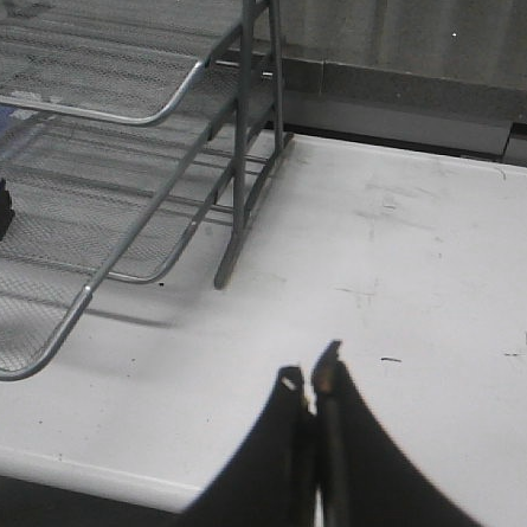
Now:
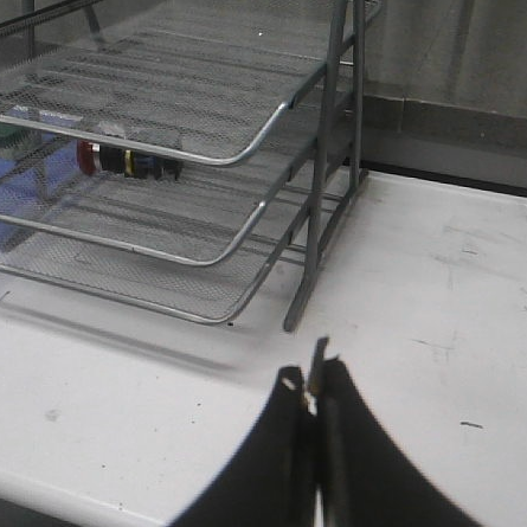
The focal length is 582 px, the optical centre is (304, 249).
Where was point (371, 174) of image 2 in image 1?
[295, 137]
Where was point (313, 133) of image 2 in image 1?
[232, 94]
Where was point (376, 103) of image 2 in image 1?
[296, 66]
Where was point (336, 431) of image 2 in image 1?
on the gripper
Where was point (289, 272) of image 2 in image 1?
[218, 233]
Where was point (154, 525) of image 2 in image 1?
[96, 471]
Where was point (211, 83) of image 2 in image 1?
[127, 45]
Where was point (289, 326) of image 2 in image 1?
[220, 283]
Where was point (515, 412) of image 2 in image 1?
[430, 347]
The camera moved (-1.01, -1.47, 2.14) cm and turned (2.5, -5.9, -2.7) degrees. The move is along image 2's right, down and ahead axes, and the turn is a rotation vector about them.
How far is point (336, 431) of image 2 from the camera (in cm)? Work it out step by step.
Same point in image 1: it moves with the camera, so can't triangulate
Estimated depth ≈ 8.6 cm
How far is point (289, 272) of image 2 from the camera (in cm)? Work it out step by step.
Same point in image 1: (218, 233)
Lens distortion: small
Without the rotation = (218, 233) rotated by (-2.5, 5.9, 2.7) degrees = (279, 256)
Parallax in y = 256 - 272 = -16 px
Pixels from centre = 256 - 249 = 7 px
Depth = (focal length * move down - pixels from centre * move ahead) / parallax = (582 * (-1.47) - 7 * 2.14) / (-16) = (-855.54 - 14.98) / (-16) = -870.52 / (-16) = 54.4 cm
